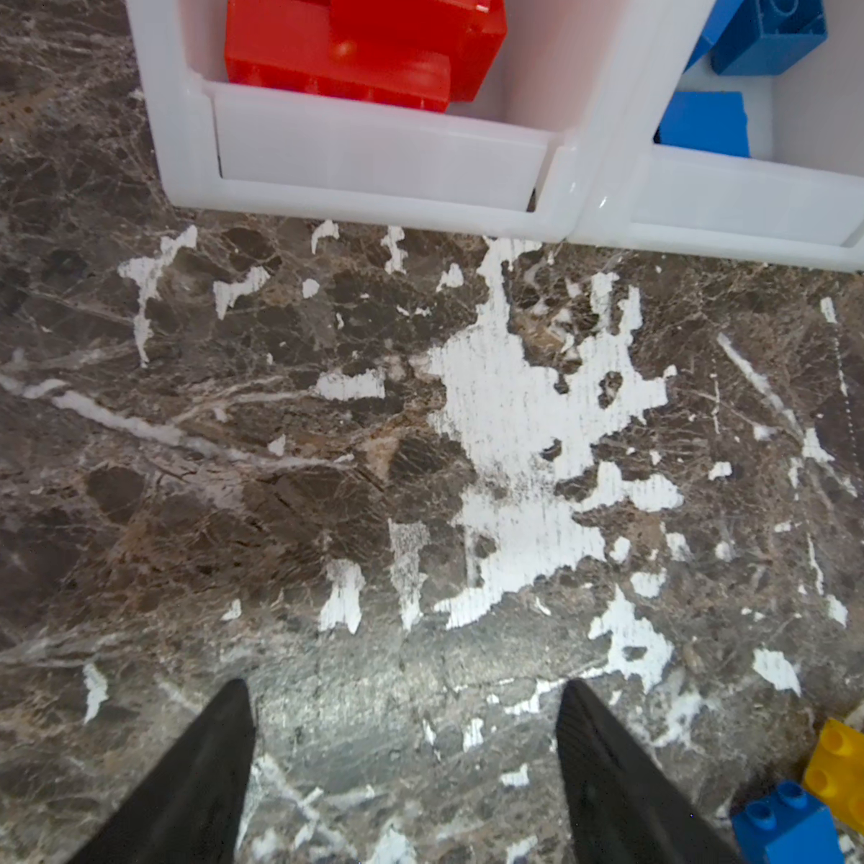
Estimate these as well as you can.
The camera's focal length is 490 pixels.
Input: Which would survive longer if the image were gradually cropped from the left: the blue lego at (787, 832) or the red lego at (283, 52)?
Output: The blue lego
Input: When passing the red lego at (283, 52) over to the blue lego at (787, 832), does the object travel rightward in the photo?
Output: Yes
